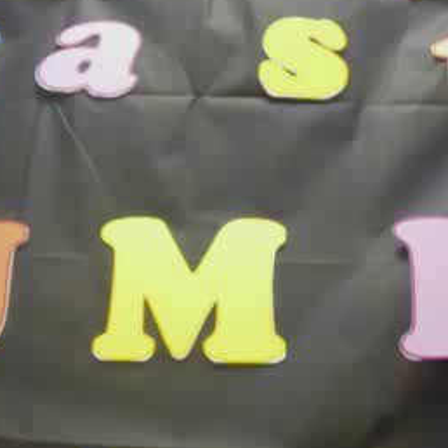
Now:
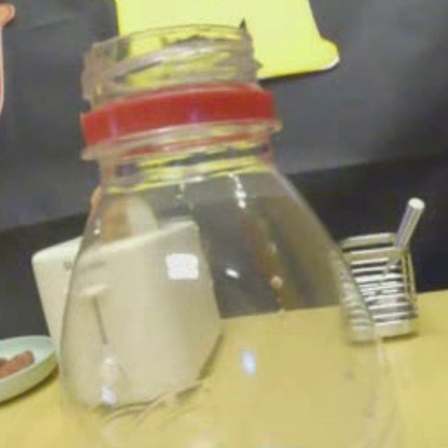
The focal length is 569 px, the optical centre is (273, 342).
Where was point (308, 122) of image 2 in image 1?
[248, 407]
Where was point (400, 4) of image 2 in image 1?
[348, 307]
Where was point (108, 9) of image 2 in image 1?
[106, 260]
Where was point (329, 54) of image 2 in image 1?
[278, 350]
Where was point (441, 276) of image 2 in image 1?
out of view
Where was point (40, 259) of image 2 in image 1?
out of view
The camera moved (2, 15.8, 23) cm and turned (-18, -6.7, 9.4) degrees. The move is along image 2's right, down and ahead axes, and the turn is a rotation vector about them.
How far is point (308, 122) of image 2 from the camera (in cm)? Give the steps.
Same point in image 1: (248, 407)
Lens distortion: too large to triangulate
Depth ≈ 71.2 cm
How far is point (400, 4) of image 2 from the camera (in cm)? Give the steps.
Same point in image 1: (348, 307)
Lens distortion: too large to triangulate
Depth ≈ 65.2 cm
